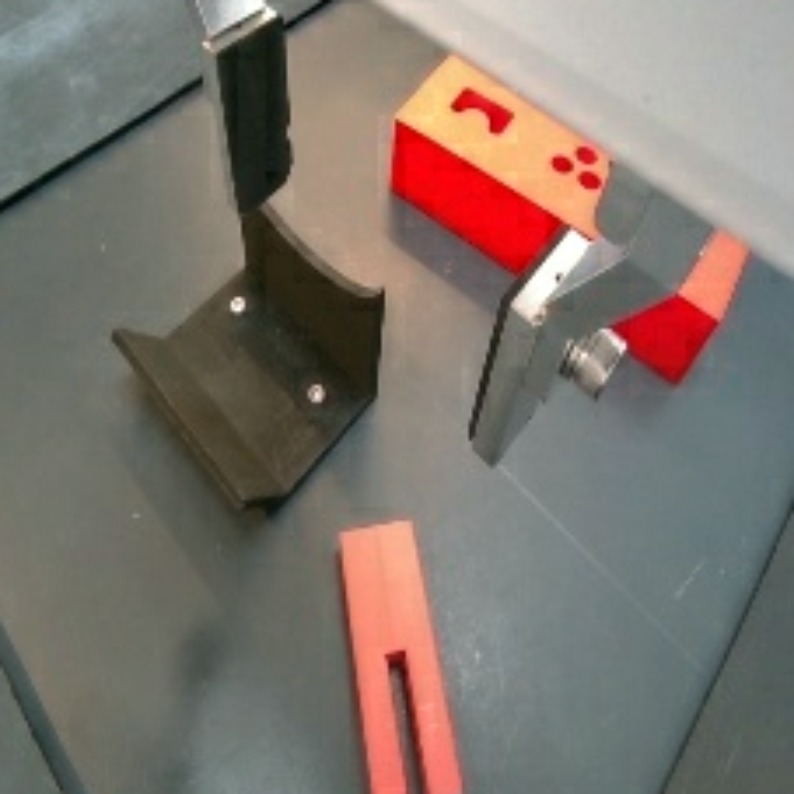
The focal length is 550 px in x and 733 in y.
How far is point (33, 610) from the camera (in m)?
0.287
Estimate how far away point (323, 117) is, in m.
0.468
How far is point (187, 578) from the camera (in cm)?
29.5
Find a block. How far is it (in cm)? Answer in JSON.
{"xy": [390, 613], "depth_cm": 27.2}
